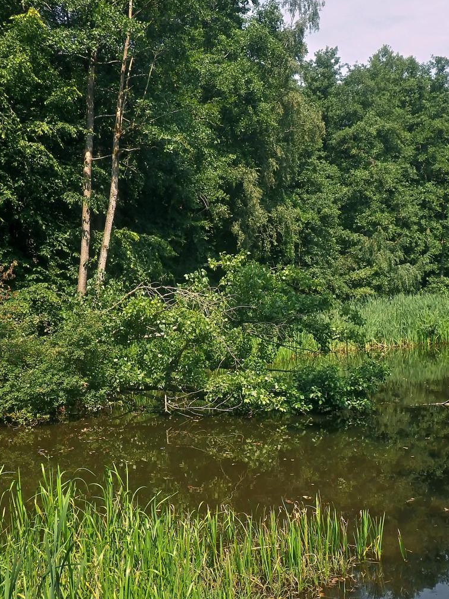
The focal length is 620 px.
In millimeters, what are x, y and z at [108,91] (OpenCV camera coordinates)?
(-2876, -5158, 15844)

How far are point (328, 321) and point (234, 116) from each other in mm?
12377

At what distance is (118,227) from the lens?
60.5ft

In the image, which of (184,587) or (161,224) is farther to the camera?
(161,224)

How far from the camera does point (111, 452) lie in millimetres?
8837

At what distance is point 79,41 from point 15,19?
1.34m

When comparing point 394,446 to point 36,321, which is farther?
point 36,321

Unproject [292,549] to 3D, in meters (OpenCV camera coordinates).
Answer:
(0.53, 1.95, 4.72)

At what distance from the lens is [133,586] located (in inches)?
131

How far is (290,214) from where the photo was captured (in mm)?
23163

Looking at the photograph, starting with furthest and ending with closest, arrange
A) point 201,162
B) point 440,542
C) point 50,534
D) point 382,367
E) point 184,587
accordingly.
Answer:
point 201,162 > point 382,367 > point 440,542 > point 184,587 > point 50,534

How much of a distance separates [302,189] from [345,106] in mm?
6018

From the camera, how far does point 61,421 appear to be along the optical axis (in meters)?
10.6

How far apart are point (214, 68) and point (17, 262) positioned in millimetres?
9873

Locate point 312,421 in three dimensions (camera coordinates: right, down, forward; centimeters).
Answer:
(150, 209, 1044)

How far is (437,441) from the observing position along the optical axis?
912 centimetres

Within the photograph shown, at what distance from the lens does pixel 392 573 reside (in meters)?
4.97

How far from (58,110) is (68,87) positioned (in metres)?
0.89

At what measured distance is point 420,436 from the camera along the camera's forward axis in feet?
31.1

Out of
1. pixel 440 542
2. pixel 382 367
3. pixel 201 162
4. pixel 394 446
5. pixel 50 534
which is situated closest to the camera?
pixel 50 534

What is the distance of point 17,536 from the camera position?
406 cm

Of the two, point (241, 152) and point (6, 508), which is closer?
point (6, 508)

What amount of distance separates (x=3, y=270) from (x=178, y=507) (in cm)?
928
